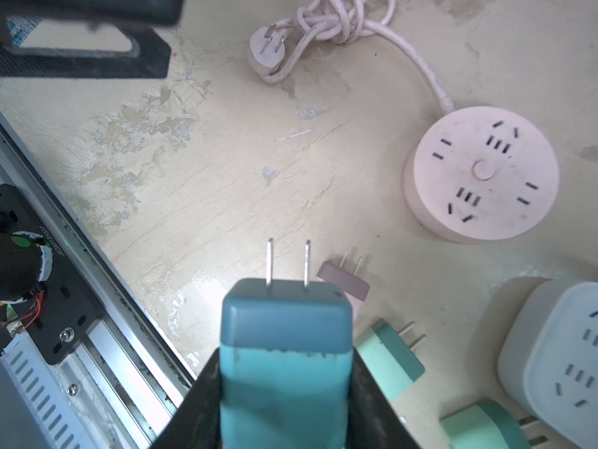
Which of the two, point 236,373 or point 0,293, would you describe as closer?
point 236,373

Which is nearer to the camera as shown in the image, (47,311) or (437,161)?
(437,161)

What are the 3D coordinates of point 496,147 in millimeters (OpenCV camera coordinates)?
(151, -56, 205)

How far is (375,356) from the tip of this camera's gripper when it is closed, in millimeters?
125

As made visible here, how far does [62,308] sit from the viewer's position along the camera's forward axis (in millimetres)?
239

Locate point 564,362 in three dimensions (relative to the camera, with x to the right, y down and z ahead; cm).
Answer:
(17.5, 8.5, 18.1)

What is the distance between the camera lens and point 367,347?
196 millimetres

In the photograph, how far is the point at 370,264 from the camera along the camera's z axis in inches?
9.02

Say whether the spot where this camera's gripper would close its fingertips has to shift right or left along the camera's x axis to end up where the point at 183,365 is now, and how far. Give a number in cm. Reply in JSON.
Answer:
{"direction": "left", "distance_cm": 10.2}

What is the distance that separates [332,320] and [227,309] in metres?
0.031

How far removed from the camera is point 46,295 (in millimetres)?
243

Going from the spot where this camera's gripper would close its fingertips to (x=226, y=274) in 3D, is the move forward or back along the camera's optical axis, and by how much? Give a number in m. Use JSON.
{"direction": "forward", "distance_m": 0.145}

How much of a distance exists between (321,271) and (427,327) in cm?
9.9

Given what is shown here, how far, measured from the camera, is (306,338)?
0.073m

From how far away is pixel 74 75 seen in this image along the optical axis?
98 mm

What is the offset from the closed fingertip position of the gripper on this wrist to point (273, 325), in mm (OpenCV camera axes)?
(0, -22, -22)

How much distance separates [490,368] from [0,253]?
1.393ft

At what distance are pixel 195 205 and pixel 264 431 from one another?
21.5 cm

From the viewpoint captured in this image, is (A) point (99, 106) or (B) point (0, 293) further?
(A) point (99, 106)

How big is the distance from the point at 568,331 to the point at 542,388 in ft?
0.131

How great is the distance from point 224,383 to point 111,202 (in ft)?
0.883

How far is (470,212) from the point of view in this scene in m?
0.201

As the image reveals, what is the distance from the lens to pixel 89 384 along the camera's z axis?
0.234 meters

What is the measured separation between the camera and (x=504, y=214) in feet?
0.649

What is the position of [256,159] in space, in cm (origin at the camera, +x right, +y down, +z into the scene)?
(-4.3, -6.1, 25.2)

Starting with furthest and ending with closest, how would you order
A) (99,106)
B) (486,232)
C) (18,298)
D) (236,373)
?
(99,106), (18,298), (486,232), (236,373)

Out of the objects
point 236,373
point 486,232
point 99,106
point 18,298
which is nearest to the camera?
point 236,373
